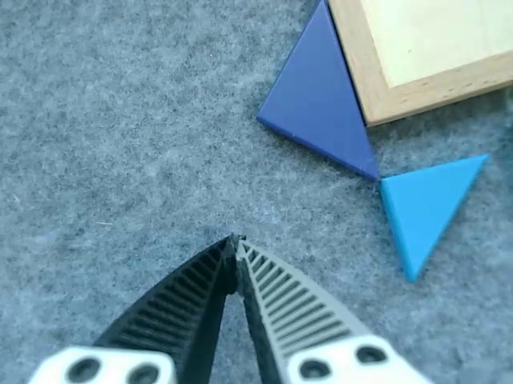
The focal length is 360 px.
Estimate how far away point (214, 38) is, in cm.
13.9
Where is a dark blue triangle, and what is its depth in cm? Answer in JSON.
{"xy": [321, 105], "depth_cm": 12.2}
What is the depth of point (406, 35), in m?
0.123
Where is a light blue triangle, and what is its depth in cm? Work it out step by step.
Pixel: (425, 204)
Edges: (382, 179), (451, 219)
Apparent size = sqrt((451 - 382)^2 + (219 - 179)^2) = 80 px
Physical size: about 2.4 cm
Depth = focal length * physical size / apparent size = 360 * 2.4 / 80 = 10.8 cm
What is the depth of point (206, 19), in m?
0.140
